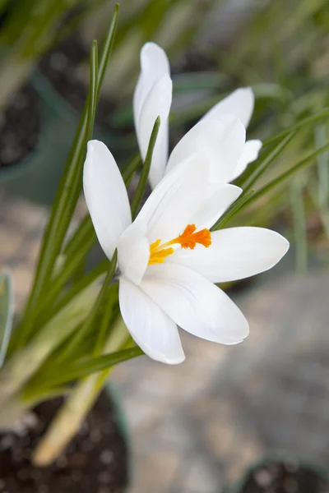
Q1. Along the viewing direction, how far away is the white flower petal at (105, 195)?
a: 9.8 in
b: 93.4 in
c: 44.0 in
d: 20.8 in
A1. a

Q2. Estimate the white flower petal at (105, 195)'s real width, not how big it looks in the image. (in inches)
A2. 0.5 in

Q3. Along its longest axis, how long is the white crocus flower at (175, 254)?
a: 4.5 in
b: 2.9 in
A3. b

Q4. What would a ruler say the white flower petal at (105, 195) is, lengthwise?
a: 5.4 in
b: 0.7 in
c: 1.4 in
d: 2.7 in
A4. c

